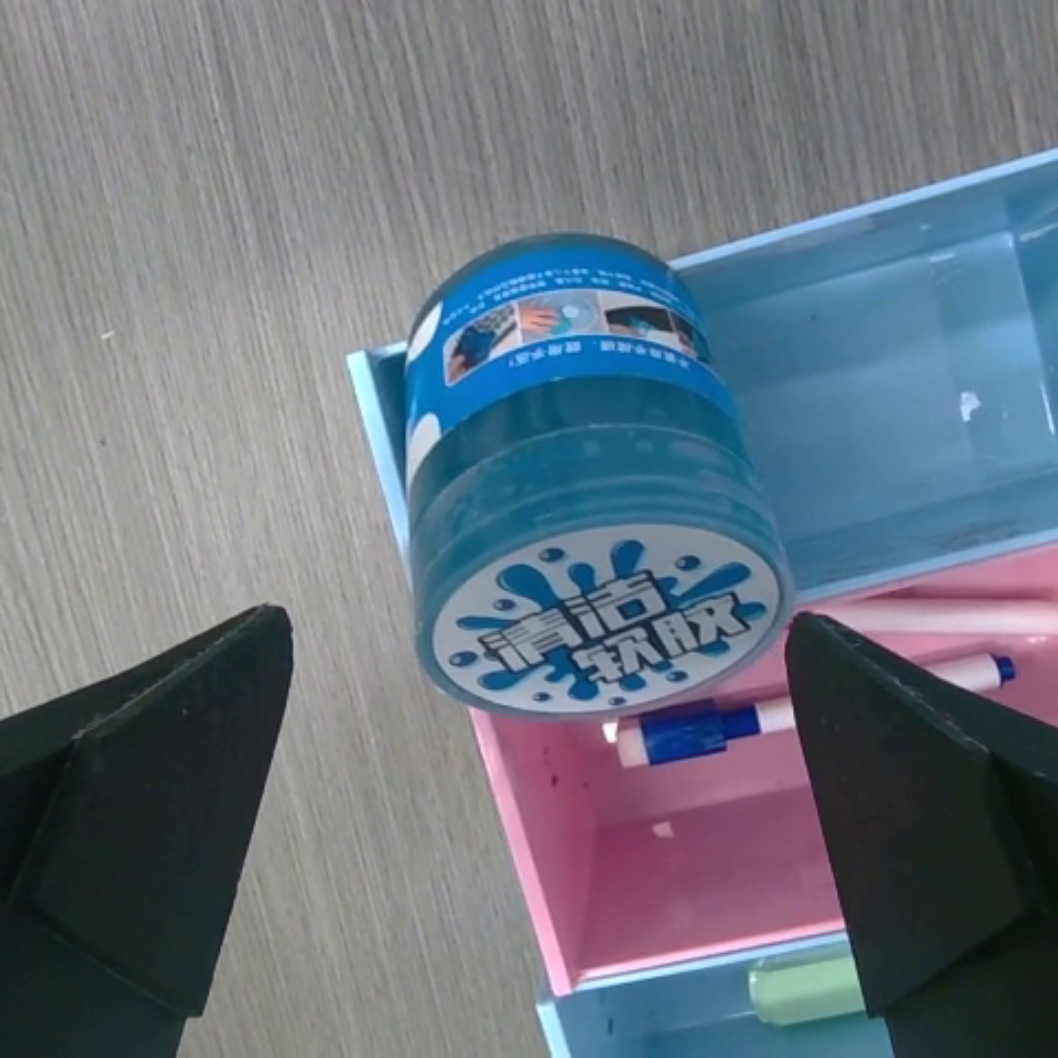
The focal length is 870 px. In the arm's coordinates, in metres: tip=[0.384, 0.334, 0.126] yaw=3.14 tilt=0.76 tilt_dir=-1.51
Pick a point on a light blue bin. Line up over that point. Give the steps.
Light blue bin: pixel (975, 364)
Spot straight below the gripper: (533, 632)
Error right in the image ≈ 0.113 m
Error up in the image ≈ 0.054 m
Image right, in the arm's axes = (cos(yaw), sin(yaw)) = (cos(3.14), sin(3.14)) = (-1.000, 0.002)
Image up, in the arm's axes = (-sin(yaw), cos(yaw)) = (-0.002, -1.000)
Move = error right * image right + error up * image up = 0.113 * (-1.000, 0.002) + 0.054 * (-0.002, -1.000) = (-0.113, -0.054) m
Goal = tip + move = (0.384, 0.334) + (-0.113, -0.054) = (0.271, 0.280) m
Length of the move = sqrt((-0.113)^2 + (-0.054)^2) = 0.125 m
Lined up before moving (within 0.02 m)? 0.125 >= 0.02, so no
